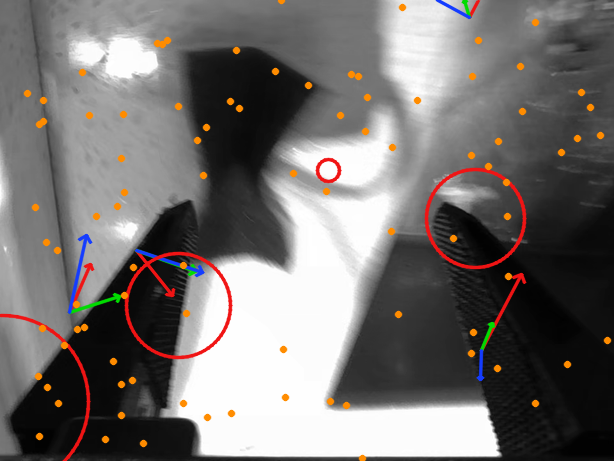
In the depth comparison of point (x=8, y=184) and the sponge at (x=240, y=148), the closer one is point (x=8, y=184).
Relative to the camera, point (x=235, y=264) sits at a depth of 185 mm.
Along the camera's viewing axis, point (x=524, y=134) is 454 mm out.
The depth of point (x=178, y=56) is 139 mm.
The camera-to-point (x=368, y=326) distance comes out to 374 mm.
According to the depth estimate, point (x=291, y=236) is 187 mm from the camera.
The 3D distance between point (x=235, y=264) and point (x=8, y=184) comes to 91 mm.
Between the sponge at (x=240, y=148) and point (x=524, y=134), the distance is 396 mm.
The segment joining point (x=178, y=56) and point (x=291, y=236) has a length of 87 mm.
